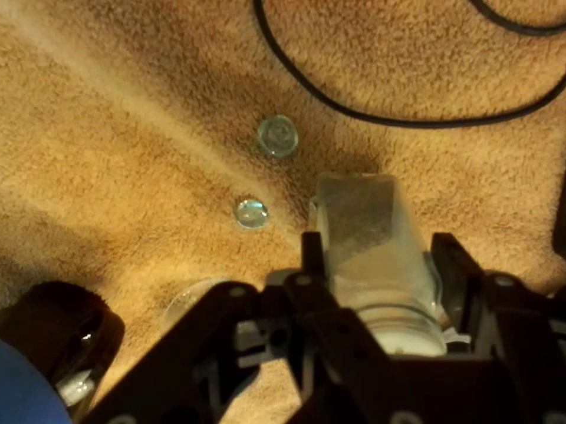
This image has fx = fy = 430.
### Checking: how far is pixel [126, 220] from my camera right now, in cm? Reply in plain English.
Pixel [126, 220] appears at a camera distance of 24.4 centimetres.

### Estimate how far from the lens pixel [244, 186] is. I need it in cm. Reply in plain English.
Pixel [244, 186] lies at roughly 23.3 centimetres from the camera.

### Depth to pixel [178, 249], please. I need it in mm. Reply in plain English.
The distance between the lens and pixel [178, 249] is 251 millimetres.

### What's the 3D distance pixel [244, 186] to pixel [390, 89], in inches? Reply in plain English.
The segment joining pixel [244, 186] and pixel [390, 89] has a length of 3.5 inches.

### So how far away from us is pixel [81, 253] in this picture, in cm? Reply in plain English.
Seen from the camera, pixel [81, 253] lies at a depth of 25.4 centimetres.

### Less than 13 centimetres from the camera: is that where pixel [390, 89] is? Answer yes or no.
no

